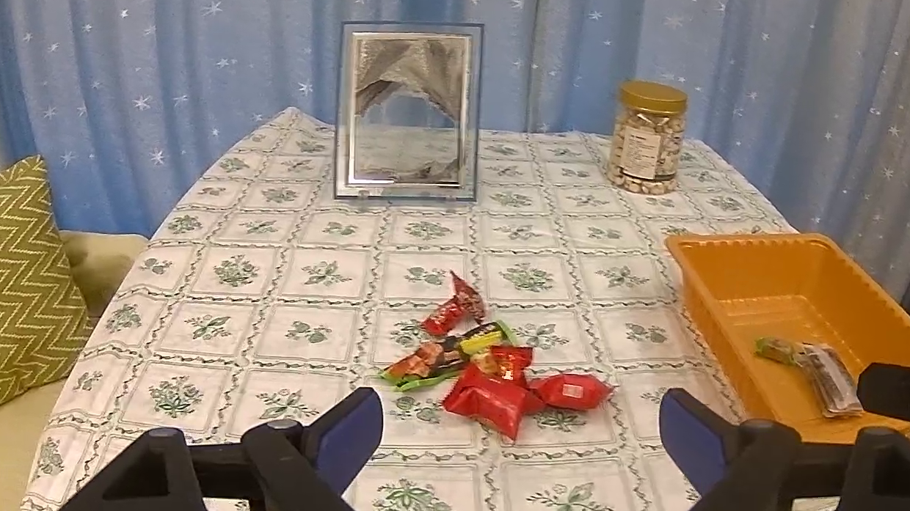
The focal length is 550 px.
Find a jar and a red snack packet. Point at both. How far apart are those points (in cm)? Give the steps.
Jar: pixel (652, 112), depth ≈ 68.7 cm
Red snack packet: pixel (566, 390), depth ≈ 38.6 cm
Gap in the image plane ≈ 32.0 cm
Depth gap = 68.7 - 38.6 = 30.1 cm
Distance = sqrt(gap in the image plane^2 + depth gap^2) = sqrt(32.0^2 + 30.1^2) = 43.9 cm
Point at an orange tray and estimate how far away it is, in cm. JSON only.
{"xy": [795, 287], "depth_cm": 54.9}
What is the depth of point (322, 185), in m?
0.68
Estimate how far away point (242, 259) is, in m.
0.52
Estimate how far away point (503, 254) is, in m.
0.57
